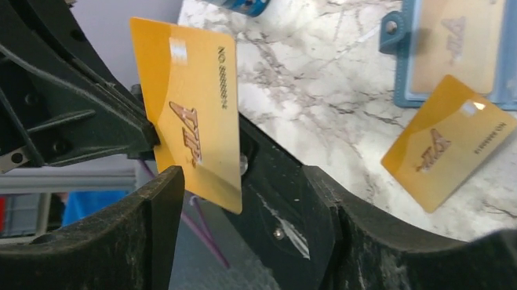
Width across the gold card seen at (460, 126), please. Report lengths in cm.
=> 5.2 cm
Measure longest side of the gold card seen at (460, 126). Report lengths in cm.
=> 8.3 cm
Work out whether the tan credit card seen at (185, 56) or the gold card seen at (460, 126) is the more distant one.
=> The gold card
